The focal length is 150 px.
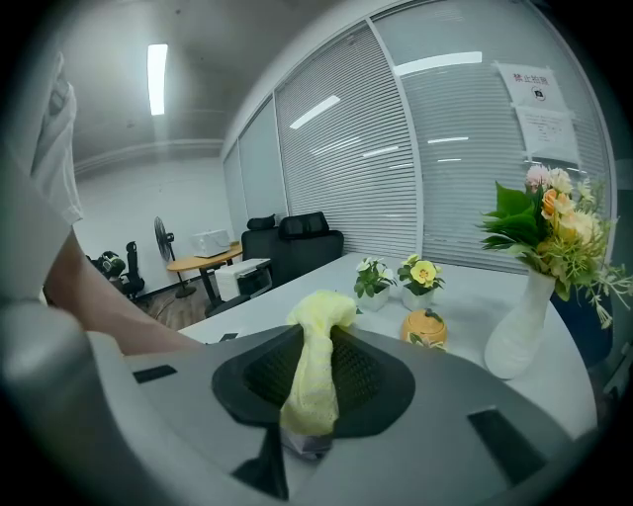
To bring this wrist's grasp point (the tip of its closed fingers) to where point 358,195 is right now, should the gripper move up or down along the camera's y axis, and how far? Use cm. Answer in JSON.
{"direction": "up", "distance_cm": 40.2}

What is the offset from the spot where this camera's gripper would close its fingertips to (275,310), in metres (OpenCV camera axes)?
(-0.122, 0.140, 0.357)

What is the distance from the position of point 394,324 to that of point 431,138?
0.821 m

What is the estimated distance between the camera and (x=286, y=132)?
1.145 meters

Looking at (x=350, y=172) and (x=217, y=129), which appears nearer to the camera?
(x=350, y=172)

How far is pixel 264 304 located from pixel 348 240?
2.297 ft

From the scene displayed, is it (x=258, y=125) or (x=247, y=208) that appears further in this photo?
(x=247, y=208)

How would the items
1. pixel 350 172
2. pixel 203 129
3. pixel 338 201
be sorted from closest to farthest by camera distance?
pixel 350 172 → pixel 338 201 → pixel 203 129

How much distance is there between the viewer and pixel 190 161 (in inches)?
86.99

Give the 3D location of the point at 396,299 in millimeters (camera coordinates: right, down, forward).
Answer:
(258, 153, 430)

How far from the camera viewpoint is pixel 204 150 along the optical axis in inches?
92.81

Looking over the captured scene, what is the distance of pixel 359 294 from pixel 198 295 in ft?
8.918

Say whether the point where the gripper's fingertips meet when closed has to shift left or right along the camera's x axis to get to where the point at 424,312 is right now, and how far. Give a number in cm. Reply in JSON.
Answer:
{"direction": "right", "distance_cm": 23.6}

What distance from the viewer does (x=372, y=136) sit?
2.257 ft

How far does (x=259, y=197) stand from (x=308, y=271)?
1313 millimetres

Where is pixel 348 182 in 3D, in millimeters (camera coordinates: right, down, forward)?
(213, -443, 885)

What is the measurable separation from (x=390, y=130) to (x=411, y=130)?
119 mm

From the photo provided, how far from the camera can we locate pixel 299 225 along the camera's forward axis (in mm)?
1050

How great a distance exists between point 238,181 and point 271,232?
5.019 feet

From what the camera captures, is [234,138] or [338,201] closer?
[338,201]

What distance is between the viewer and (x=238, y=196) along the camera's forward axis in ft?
7.540

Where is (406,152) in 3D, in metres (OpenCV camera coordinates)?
(0.462, -0.500, 0.599)

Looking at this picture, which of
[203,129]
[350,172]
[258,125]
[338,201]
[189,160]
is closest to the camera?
[350,172]

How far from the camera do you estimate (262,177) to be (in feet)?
5.263

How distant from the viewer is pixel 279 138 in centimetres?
122.5

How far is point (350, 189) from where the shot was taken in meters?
0.890

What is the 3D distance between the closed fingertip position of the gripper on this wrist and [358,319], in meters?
0.329
